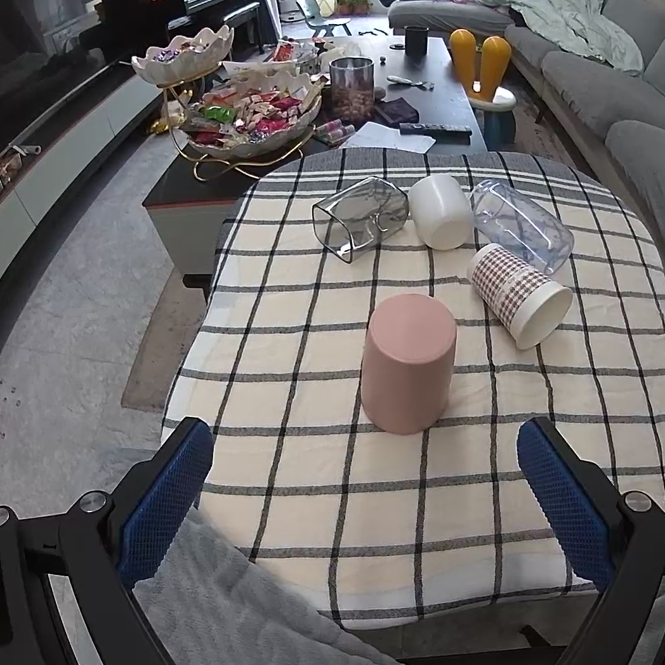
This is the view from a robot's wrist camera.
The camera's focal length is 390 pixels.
Input: Rotate the picture 90 degrees anticlockwise: which edge, bottom or top, is the patterned paper cup at (520, 294) now closer to?
1. bottom 2. top
Output: 2. top
Input: If a depth cutoff kept only the closer of the pink cup at (409, 363) and the white cup at (440, 211), would the pink cup at (409, 363) be kept?
1. yes 2. no
Output: 1. yes
Input: Which should a helper touch first if told to work through the objects from right to left in this photo, the pink cup at (409, 363) or the patterned paper cup at (520, 294)?
1. the pink cup 2. the patterned paper cup
Output: 2. the patterned paper cup
Input: Which wording, closer to or farther from, turns 'the white cup at (440, 211) is ___ the lens than the pink cup at (409, 363)' into a correct statement?
1. closer to 2. farther from
Output: 2. farther from
